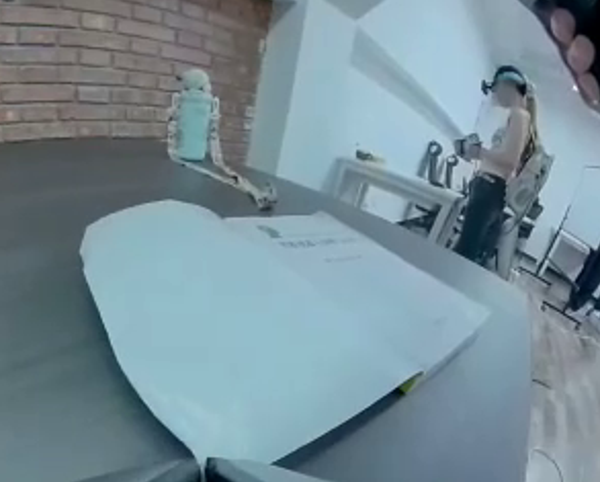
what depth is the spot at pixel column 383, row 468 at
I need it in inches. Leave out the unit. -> 5.9
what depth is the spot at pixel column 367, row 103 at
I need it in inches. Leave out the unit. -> 104.3
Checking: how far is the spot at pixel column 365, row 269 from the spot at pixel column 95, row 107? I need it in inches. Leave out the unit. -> 45.4
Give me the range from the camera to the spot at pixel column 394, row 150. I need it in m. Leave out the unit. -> 3.470
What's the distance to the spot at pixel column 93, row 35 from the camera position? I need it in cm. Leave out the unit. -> 88.4
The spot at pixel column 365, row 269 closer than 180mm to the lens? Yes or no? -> no
